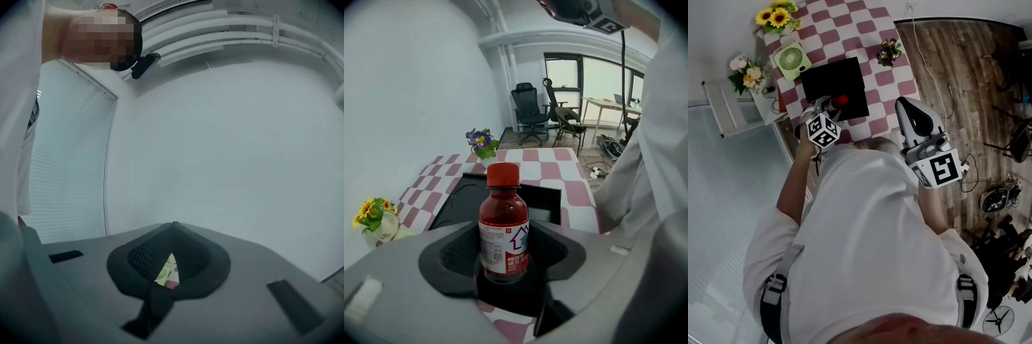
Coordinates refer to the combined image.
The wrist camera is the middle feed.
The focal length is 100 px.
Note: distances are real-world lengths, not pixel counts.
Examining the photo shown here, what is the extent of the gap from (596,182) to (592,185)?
9.1 cm

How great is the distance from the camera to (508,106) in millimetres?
2322

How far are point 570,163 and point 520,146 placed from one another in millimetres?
1814

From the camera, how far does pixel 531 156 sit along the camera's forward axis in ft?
1.389

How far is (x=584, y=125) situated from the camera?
4.649ft

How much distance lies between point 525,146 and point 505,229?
2.082 metres

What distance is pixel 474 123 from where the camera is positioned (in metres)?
1.141

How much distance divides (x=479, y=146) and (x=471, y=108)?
43.15 inches

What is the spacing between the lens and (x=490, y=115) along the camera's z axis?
5.406 ft

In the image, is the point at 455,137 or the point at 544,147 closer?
the point at 455,137

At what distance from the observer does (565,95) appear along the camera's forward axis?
92.93 inches

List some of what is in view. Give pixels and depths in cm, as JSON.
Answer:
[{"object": "open black box", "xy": [457, 201], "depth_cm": 21.9}]

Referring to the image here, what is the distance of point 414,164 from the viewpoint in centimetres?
43.3

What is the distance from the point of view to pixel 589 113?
2.522 meters

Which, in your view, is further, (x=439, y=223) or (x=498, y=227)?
(x=439, y=223)

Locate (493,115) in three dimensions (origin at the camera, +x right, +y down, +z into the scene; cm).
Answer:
(-42.7, -112.8, 180.9)

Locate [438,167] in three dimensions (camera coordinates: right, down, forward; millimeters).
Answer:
(-428, -24, 467)

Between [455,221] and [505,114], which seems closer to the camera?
[455,221]
